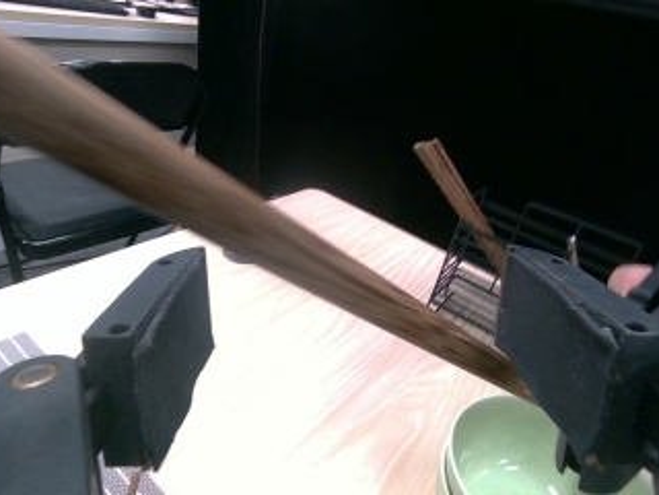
**What's the distance between pixel (429, 227) and pixel (5, 322)?
A. 1.7 meters
B. 0.7 meters
C. 2.6 meters
D. 1.1 meters**
D.

**pixel (655, 102) vs pixel (322, 399), which is further away
A. pixel (322, 399)
B. pixel (655, 102)**
B.

**Compute the depth of pixel (281, 95) in camera coordinates.
A. 1.0 meters
B. 1.6 meters**
B.

